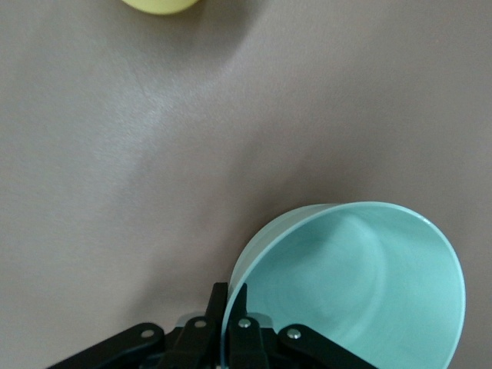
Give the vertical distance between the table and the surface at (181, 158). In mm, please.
0 millimeters
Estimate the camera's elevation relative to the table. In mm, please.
160 millimeters
